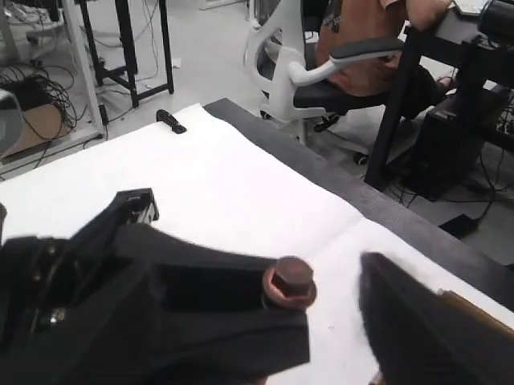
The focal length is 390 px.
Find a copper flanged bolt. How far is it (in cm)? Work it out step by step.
Location: (287, 284)
Opposite edges: (289, 257), (289, 308)
Span in the image = 308 - 257 = 51 px
True span ≈ 1.9 cm
Distance = focal length * true span / span in the image = 390 * 1.9 / 51 = 14.5 cm
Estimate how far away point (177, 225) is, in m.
0.561
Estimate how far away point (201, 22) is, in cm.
314.4
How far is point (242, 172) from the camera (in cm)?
65.8
